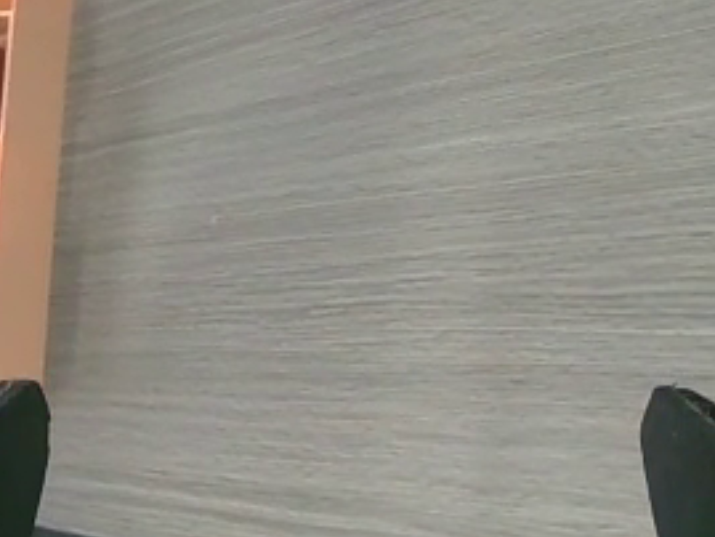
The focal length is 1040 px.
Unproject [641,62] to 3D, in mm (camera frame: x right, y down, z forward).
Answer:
(111, -81, 409)

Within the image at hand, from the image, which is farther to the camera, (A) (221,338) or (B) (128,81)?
(B) (128,81)

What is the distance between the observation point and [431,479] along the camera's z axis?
1.440ft

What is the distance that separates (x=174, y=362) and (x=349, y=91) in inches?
6.75

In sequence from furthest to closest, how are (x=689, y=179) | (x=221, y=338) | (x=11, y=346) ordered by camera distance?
1. (x=11, y=346)
2. (x=221, y=338)
3. (x=689, y=179)

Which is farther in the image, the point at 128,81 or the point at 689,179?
the point at 128,81

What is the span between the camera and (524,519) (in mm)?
409

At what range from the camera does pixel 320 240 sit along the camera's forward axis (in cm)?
50.1

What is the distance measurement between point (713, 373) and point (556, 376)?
0.205ft

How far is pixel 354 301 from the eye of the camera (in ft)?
1.578

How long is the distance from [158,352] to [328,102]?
0.541 feet

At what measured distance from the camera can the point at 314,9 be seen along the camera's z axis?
528 millimetres

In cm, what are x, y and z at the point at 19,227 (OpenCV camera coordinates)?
(-20.2, -2.4, 62.2)

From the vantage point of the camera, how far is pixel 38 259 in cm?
63.0

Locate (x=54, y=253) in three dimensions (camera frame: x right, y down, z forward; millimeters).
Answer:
(-186, -9, 638)

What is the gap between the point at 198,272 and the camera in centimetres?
55.2

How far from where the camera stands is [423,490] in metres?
0.441

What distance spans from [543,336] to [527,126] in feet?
0.292

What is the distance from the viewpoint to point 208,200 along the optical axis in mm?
556

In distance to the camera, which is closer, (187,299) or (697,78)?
(697,78)

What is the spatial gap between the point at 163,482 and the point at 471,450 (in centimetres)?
19.2

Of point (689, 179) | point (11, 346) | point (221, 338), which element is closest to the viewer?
point (689, 179)

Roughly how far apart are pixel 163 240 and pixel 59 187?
4.37 inches
